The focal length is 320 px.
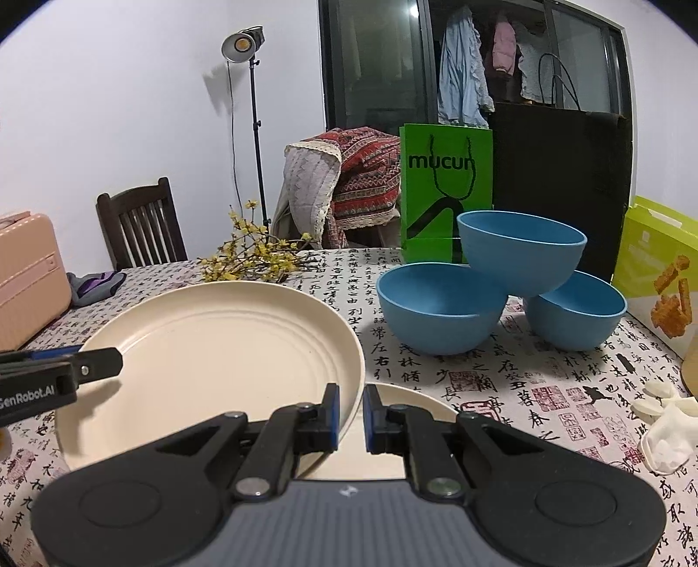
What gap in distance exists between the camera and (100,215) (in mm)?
779

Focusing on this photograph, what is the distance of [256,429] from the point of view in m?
0.09

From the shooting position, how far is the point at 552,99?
198.1cm

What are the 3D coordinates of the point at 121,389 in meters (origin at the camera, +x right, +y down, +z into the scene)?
(-0.144, 0.047, 0.163)

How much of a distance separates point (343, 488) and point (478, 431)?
4.0cm

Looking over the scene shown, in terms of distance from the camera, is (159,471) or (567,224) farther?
(567,224)

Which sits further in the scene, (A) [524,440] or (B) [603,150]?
(B) [603,150]

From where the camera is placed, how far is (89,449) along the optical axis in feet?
0.40

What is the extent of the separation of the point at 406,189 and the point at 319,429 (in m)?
0.55

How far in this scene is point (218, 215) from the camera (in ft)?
5.50

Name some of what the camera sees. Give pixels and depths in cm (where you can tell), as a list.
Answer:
- green paper bag (444,192): 55.7 cm
- yellow box (658,271)
- black bag (562,183): 45.0 cm
- white glove (667,431)
- large cream plate (209,349): 20.1 cm

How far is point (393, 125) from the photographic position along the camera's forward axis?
1813 mm

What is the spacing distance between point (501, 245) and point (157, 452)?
0.971 feet

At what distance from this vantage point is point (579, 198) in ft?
1.44

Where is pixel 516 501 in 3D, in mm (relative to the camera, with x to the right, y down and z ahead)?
(30, 34, 47)

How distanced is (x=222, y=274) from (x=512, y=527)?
571 mm

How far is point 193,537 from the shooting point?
1.49 inches

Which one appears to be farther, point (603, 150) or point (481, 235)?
point (603, 150)
